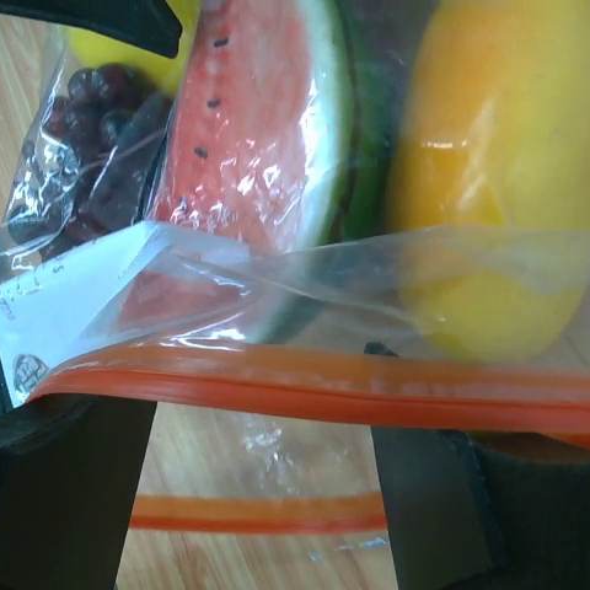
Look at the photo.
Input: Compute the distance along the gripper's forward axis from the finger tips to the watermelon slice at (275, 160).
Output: 3.1 cm forward.
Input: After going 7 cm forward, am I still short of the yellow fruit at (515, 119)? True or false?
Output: False
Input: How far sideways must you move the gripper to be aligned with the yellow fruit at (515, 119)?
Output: 6.6 cm to the right, more or less.
